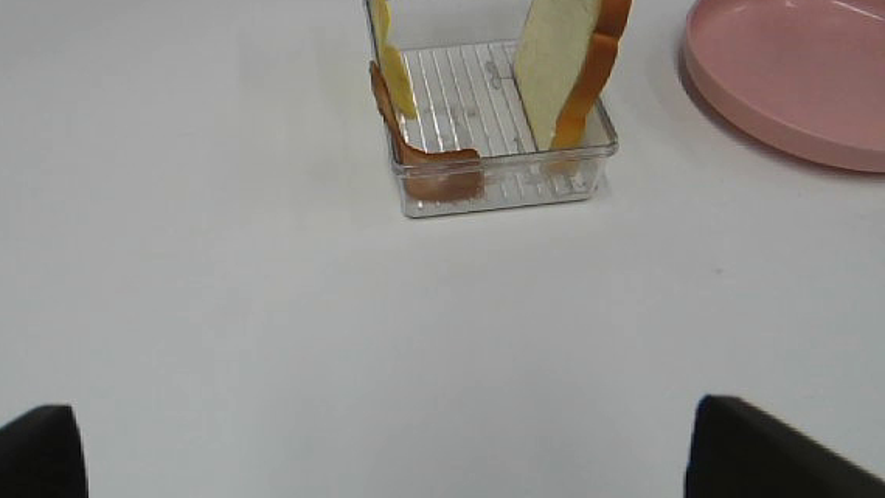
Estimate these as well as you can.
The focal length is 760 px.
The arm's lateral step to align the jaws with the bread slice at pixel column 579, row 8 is 4.6 in to the right.
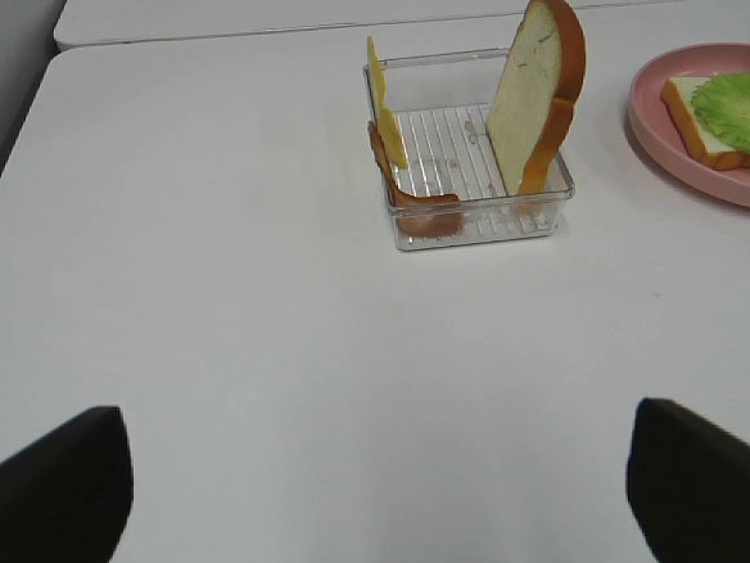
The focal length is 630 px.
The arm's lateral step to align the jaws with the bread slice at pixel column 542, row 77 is 4.7 in to the right.
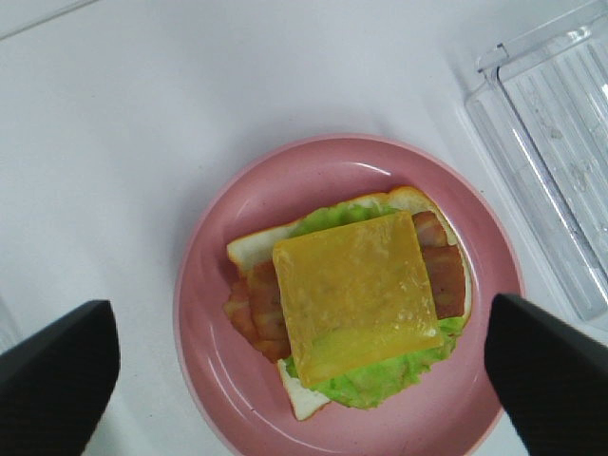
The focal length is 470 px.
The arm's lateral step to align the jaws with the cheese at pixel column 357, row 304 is 1.3 in to the right.
